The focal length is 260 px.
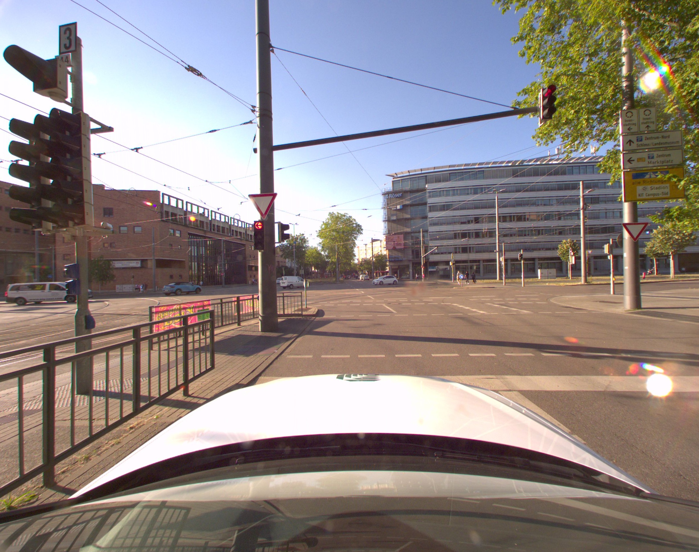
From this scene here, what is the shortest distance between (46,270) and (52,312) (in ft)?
154

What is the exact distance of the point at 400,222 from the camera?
63546 millimetres

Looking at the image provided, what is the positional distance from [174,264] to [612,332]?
71.2 m

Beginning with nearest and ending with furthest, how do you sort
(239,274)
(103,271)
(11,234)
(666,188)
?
(666,188) < (103,271) < (11,234) < (239,274)

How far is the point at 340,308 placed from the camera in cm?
1246

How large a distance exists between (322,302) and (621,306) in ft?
46.4

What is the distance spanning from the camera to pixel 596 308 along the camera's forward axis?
1114 centimetres

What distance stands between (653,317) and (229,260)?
3020 inches

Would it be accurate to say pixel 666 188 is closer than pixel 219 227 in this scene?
Yes

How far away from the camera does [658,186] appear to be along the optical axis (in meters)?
9.95

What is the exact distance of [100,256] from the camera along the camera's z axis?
47039 mm

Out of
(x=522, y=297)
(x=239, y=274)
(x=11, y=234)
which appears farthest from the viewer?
(x=239, y=274)

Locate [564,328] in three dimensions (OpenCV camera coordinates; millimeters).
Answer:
(5822, 1491, 7252)

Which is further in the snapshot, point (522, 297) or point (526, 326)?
point (522, 297)

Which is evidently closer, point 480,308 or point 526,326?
point 526,326

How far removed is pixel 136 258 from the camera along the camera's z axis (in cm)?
5251

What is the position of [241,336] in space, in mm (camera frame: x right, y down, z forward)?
(-2988, 1622, 6926)

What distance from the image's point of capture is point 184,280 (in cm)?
5961

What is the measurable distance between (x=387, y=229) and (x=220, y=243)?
39.7 meters

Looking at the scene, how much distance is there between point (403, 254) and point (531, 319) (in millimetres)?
55430

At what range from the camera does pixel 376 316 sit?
9.93 m

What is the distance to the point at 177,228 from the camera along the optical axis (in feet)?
191

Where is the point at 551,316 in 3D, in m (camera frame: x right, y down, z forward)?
(6.84, 1.45, 9.06)
